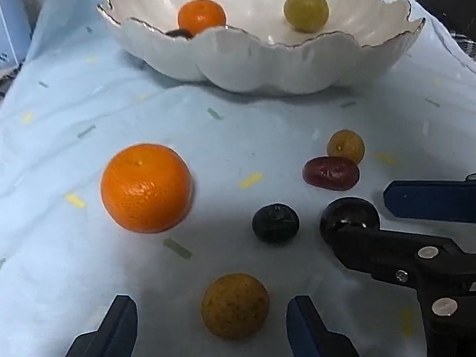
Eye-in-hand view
(1) Would a ruler show the speckled yellow-brown round fruit at (236, 300) as wider than 13 millimetres?
Solution: Yes.
(2) Which has the larger distance to the camera, the speckled yellow-brown round fruit at (236, 300) or the white scalloped bowl?
Solution: white scalloped bowl
(3) Find the real distance, not the image one, between the speckled yellow-brown round fruit at (236, 300) and the white scalloped bowl at (258, 53). Report lengths in millimeters. Digits only.
Solution: 137
